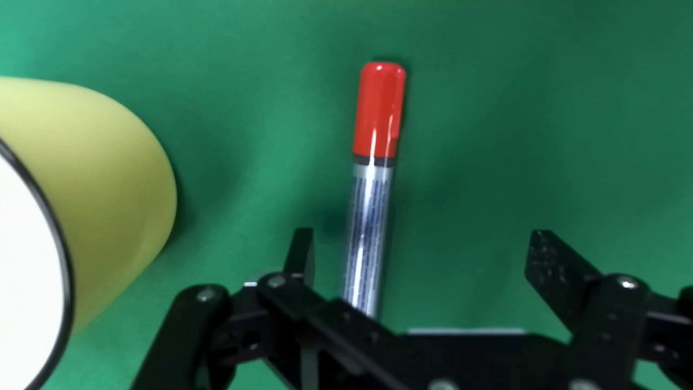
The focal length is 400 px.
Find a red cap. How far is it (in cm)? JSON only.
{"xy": [381, 88], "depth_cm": 15.3}
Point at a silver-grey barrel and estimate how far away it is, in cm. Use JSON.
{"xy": [369, 191], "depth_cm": 16.2}
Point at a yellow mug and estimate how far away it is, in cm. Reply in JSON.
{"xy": [87, 183], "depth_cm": 10.8}
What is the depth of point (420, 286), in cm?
19.0
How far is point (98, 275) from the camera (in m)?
0.106
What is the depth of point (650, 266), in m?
0.194
